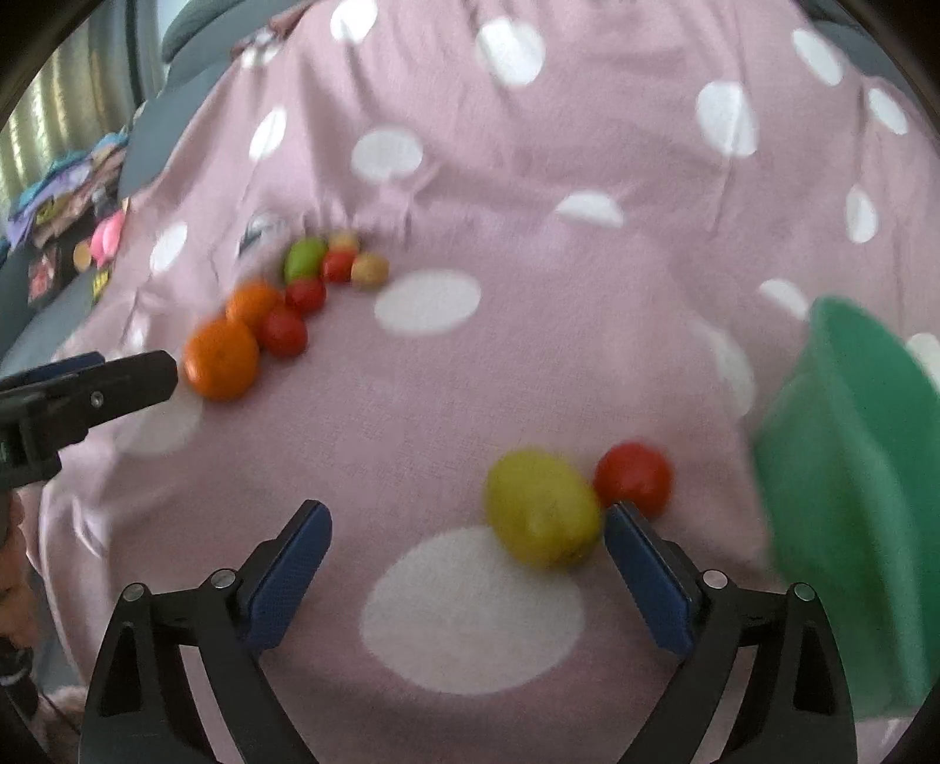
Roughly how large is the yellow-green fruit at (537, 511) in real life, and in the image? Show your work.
Physical span ≈ 3.5 cm
Edges: (504, 545), (577, 472)
Span in pixels = √((577 − 504)² + (545 − 472)²) = 103 px
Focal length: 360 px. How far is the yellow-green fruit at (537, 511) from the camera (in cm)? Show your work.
Depth = focal length × physical span ÷ span in pixels = 360 × 3.5 ÷ 103 = 12.2 cm
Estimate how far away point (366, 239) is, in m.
0.265
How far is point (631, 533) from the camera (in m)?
0.090
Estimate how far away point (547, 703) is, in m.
0.072
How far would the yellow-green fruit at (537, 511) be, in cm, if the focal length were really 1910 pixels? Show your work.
Depth = focal length × physical span ÷ span in pixels = 1910 × 3.5 ÷ 103 = 64.9 cm
